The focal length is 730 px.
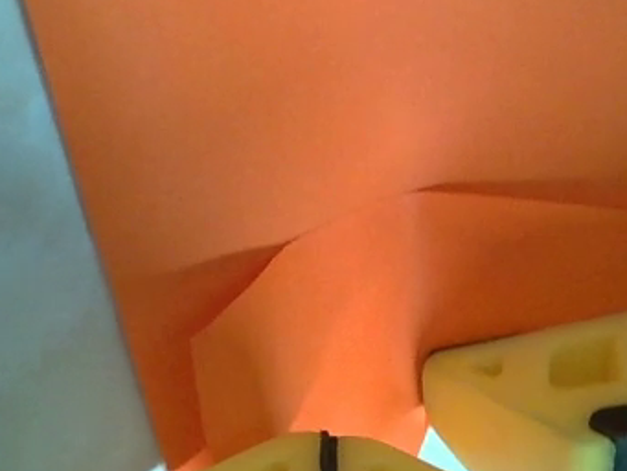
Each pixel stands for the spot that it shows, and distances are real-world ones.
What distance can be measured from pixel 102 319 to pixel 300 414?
0.036 meters

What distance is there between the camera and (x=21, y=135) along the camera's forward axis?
0.075 m

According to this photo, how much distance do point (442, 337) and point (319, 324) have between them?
2.6cm

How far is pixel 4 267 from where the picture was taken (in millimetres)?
78

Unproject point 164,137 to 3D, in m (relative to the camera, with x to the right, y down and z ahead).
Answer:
(-0.017, -0.012, 0.085)

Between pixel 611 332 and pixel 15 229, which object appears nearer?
pixel 15 229

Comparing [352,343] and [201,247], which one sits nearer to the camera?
[201,247]

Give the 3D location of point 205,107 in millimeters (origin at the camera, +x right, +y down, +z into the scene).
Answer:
(-13, -15, 87)

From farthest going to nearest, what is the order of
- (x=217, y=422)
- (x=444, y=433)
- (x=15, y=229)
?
(x=444, y=433) > (x=217, y=422) > (x=15, y=229)

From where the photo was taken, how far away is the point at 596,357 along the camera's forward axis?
109mm

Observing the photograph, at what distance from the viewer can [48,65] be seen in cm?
7.5

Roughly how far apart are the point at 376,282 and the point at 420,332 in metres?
0.014

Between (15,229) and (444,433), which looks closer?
(15,229)

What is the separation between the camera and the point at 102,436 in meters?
0.093

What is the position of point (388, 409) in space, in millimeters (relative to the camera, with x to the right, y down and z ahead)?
(13, 30, 124)

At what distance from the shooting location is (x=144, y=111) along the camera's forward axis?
0.082m

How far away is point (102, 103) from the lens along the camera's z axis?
3.12 inches

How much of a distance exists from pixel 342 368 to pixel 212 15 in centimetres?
5.8

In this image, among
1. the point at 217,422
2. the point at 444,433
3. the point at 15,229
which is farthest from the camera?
the point at 444,433

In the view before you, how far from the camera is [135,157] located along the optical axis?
83mm

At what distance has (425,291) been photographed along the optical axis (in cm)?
11.8

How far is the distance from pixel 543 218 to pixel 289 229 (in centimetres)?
3.9
